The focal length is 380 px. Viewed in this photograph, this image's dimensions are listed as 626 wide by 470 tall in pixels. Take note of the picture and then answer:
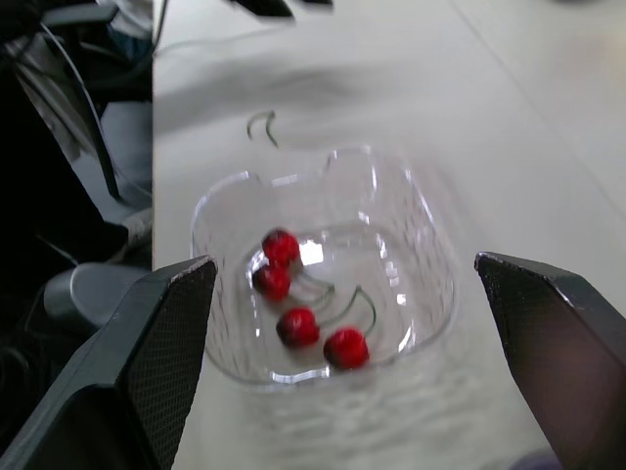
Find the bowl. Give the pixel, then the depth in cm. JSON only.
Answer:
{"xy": [322, 264], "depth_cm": 31.8}

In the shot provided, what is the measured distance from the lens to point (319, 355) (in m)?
0.281

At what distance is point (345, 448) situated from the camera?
9.81 inches

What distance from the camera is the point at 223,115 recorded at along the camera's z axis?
423mm

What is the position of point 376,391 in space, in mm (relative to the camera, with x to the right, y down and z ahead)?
(42, 106, 265)

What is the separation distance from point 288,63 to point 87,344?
450 mm

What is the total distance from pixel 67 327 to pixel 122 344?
404 millimetres

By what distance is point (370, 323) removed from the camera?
28.9 centimetres

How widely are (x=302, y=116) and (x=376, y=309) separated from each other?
0.730 feet

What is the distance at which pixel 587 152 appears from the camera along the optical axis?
341 mm

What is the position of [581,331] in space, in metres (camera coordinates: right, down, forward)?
(0.044, 0.016, 0.063)

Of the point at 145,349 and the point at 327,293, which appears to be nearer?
the point at 145,349

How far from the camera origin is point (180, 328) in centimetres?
7.5

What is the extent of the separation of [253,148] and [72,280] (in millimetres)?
237

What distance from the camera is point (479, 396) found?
0.826ft

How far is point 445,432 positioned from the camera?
0.806 ft

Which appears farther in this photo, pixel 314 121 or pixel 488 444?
pixel 314 121

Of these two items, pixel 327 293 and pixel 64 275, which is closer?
pixel 327 293
